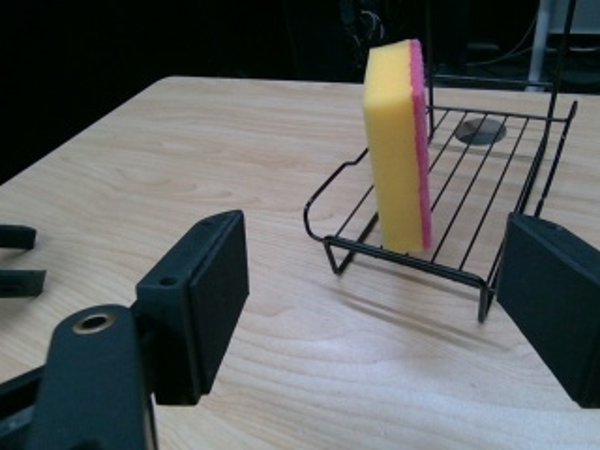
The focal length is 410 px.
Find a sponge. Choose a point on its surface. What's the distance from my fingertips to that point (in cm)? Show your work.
Where the fingertips would meet: at (372, 248), depth ≈ 11.2 cm
Sponge: at (394, 104), depth ≈ 19.4 cm
Ahead = object depth - fingertip depth = 19.4 - 11.2 = 8.2 cm
Right of the fingertips ≈ 1.7 cm
Down from the fingertips ≈ -6.4 cm
Total distance = √(ahead² + right² + down²) = √(8.2² + 1.7² + (-6.4)²) = 10.5 cm
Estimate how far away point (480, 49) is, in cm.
186.6
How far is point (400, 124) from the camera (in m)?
0.199
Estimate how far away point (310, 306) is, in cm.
29.2
